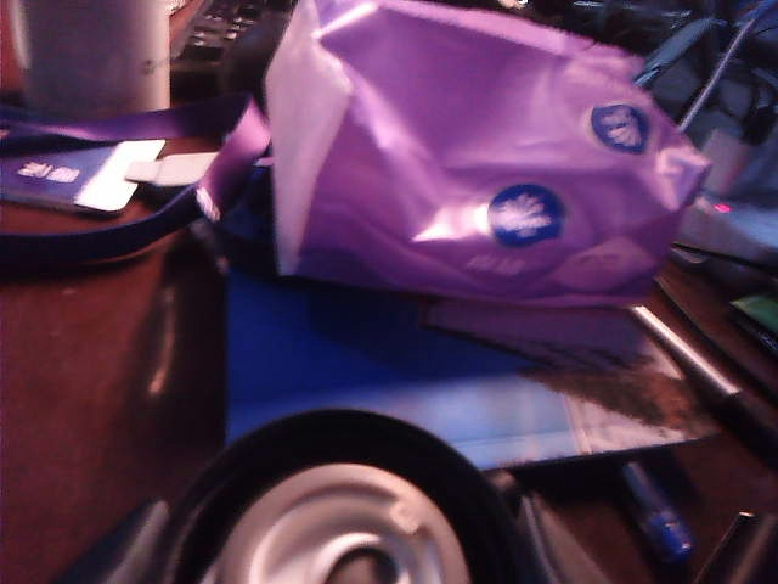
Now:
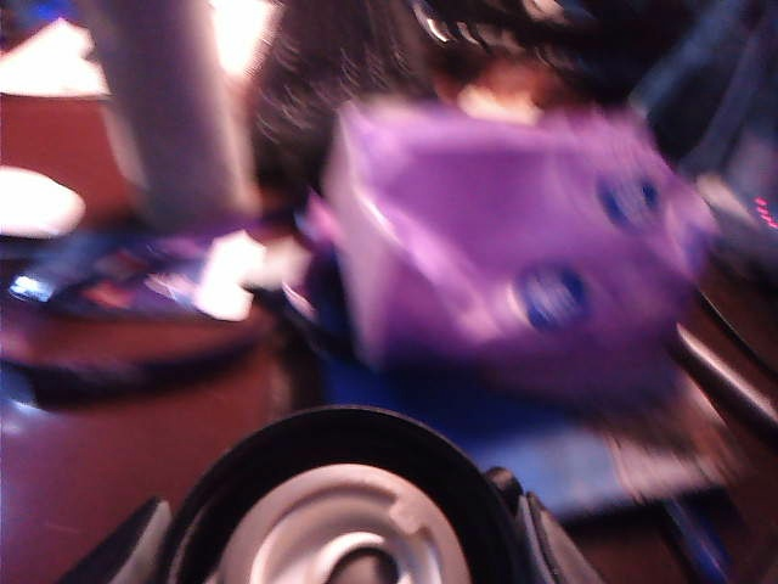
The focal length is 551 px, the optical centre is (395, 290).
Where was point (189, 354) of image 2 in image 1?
[48, 240]
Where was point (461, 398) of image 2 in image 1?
[395, 334]
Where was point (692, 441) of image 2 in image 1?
[658, 409]
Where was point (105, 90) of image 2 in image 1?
out of view
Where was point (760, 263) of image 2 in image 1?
[710, 252]
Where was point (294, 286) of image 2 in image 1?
[204, 186]
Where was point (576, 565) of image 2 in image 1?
on the gripper
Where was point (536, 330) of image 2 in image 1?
[500, 252]
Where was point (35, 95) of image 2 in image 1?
out of view
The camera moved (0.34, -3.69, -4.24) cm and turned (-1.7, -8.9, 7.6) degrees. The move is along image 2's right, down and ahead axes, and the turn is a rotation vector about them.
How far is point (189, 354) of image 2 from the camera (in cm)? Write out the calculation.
Match in image 1: (48, 240)
Lens distortion: small
Without the rotation = (48, 240) rotated by (1.7, 8.9, -7.6) degrees = (153, 266)
Disparity in y = 266 − 354 = -88 px
Pixels from centre = 266 − 290 = -24 px
Depth = (focal length × move down − pixels from centre × move ahead) ÷ disparity = (551 × (-3.69) − (-24) × (-4.24)) ÷ (-88) = (-2033.19 − 101.76) ÷ (-88) = -2134.95 ÷ (-88) = 24.3 cm
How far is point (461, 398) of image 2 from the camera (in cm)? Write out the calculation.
Match in image 1: (395, 334)
Lens distortion: small
Without the rotation = (395, 334) rotated by (1.7, 8.9, -7.6) degrees = (486, 312)
Disparity in y = 312 − 398 = -86 px
Pixels from centre = 312 − 290 = 22 px
Depth = (focal length × move down − pixels from centre × move ahead) ÷ disparity = (551 × (-3.69) − 22 × (-4.24)) ÷ (-86) = (-2033.19 − (-93.28)) ÷ (-86) = -1939.91 ÷ (-86) = 22.6 cm
